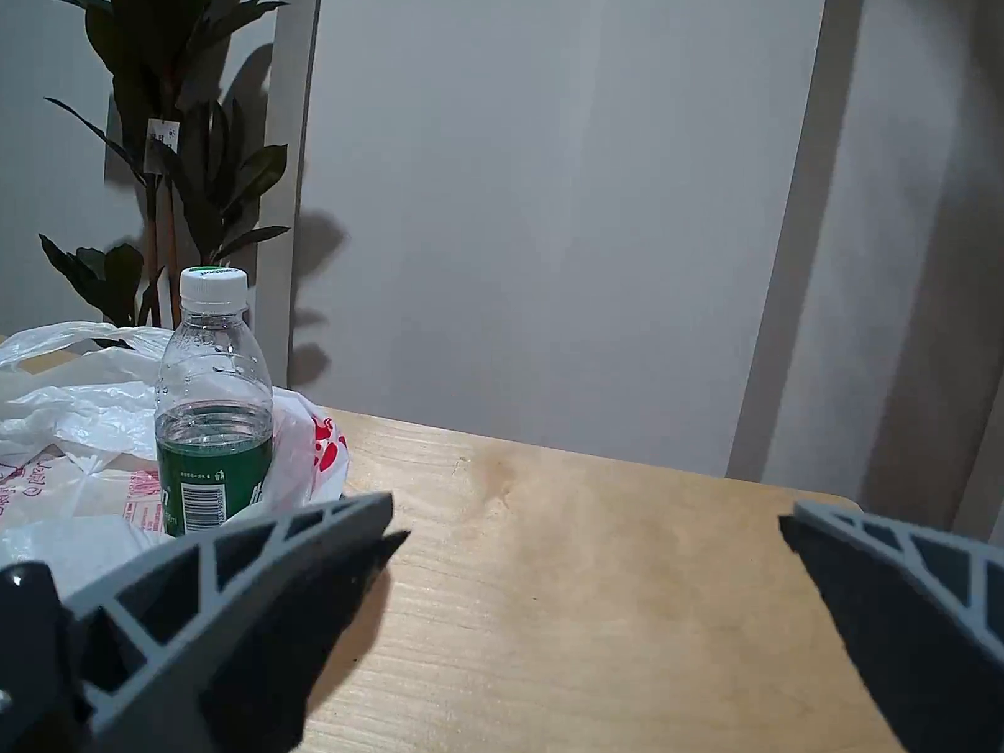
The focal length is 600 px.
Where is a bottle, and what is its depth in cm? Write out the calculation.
Location: (216, 397)
Edge pixels: (155, 401), (272, 401)
Size in the image = 272 - 155 = 117 px
Real size ~ 5.8 cm
Distance = focal length * real size / size in the image = 600 * 5.8 / 117 = 29.7 cm
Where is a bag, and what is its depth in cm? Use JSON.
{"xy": [67, 449], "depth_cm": 40.9}
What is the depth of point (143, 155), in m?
1.278
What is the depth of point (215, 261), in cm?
147.4
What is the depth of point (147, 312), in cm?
139.4
